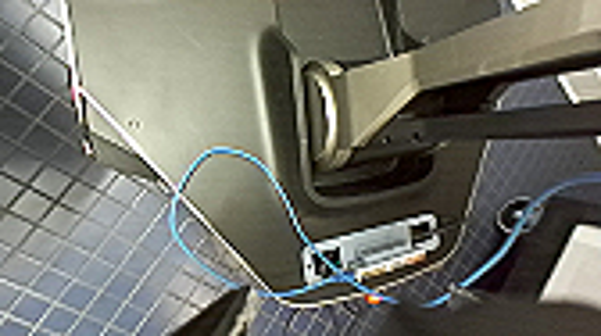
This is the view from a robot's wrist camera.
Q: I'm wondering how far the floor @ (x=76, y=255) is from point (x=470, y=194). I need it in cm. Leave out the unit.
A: 70.5
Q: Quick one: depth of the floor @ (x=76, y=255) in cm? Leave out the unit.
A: 59.6
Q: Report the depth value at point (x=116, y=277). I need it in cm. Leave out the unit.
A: 62.5
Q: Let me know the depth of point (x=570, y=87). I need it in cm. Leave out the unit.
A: 93.6
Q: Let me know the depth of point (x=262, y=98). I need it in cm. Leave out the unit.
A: 37.8
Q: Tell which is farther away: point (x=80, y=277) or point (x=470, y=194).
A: point (x=80, y=277)
